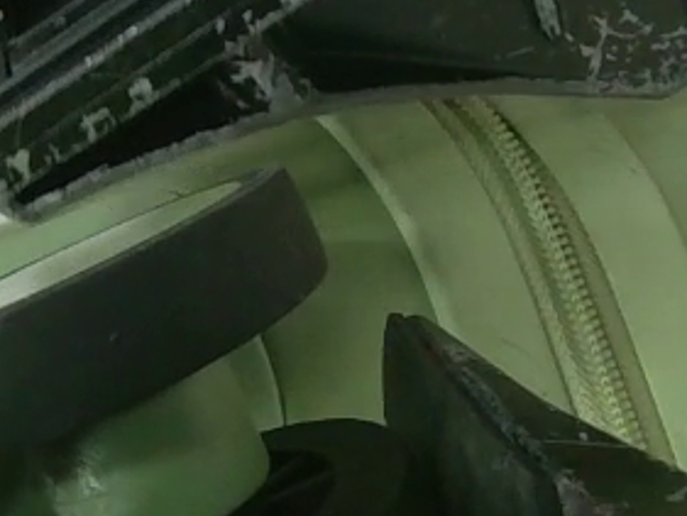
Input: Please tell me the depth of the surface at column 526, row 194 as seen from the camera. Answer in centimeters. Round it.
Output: I'd say 18 cm.
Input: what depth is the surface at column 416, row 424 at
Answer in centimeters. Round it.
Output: Maybe 14 cm.
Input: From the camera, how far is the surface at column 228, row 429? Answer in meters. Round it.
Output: Approximately 0.12 m.
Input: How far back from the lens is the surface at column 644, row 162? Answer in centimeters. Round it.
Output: Its depth is about 20 cm.
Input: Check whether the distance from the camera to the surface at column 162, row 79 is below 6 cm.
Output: No.
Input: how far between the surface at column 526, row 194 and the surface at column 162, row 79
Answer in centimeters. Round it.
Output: ~7 cm
